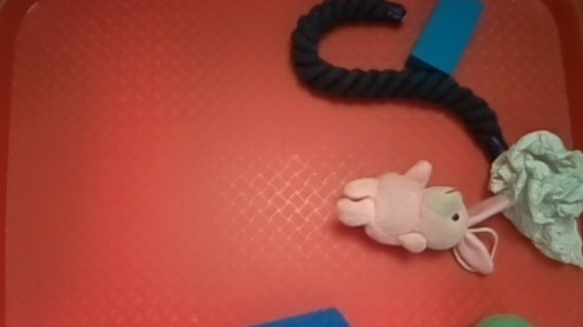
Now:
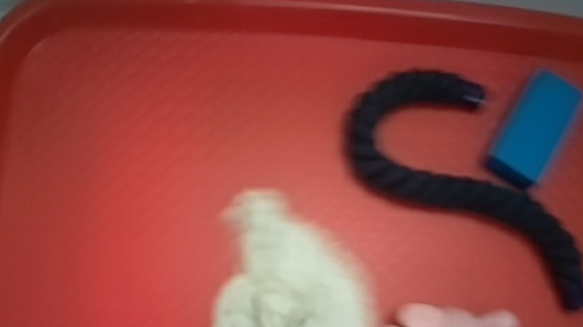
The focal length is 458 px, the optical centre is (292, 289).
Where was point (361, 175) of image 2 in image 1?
[307, 80]
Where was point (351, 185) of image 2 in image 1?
[301, 92]
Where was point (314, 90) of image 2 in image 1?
[265, 19]
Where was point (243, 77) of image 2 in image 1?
[207, 14]
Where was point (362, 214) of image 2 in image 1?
[313, 112]
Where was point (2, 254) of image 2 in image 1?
[18, 174]
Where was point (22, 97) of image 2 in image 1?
[25, 47]
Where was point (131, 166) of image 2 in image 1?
[121, 92]
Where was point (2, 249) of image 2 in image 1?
[17, 169]
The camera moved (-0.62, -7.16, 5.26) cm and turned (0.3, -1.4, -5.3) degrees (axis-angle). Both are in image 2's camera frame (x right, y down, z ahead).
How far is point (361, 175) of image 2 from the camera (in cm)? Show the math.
Same point in image 1: (307, 80)
Lens distortion: small
With the camera's turn undone = (307, 80) rotated by (-0.3, 1.4, 5.3) degrees = (337, 85)
Parallax in y = 85 - 175 = -90 px
Pixels from centre = 85 - 289 = -204 px
Depth = (focal length × move down - pixels from centre × move ahead) / parallax = (458 × (-7.16) - (-204) × 5.26) / (-90) = (-3279.28 - (-1073.04)) / (-90) = -2206.24 / (-90) = 24.5 cm
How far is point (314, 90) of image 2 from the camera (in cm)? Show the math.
Same point in image 1: (265, 19)
Lens distortion: too large to triangulate
Estimated depth ≈ 25.0 cm
